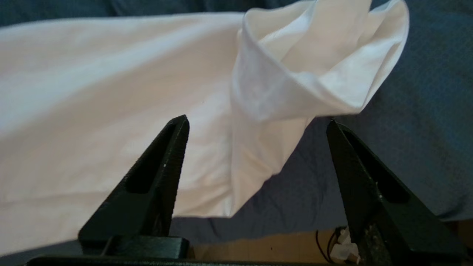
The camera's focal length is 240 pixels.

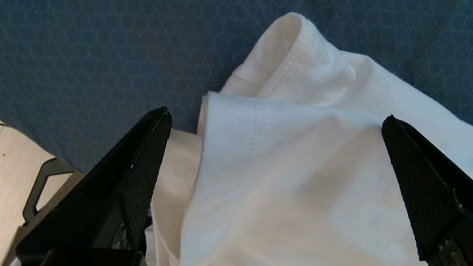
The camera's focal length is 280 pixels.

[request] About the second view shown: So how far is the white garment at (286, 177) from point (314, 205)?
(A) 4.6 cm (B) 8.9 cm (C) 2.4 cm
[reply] (C) 2.4 cm
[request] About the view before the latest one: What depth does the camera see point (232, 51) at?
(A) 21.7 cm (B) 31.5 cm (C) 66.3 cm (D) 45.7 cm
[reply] (A) 21.7 cm
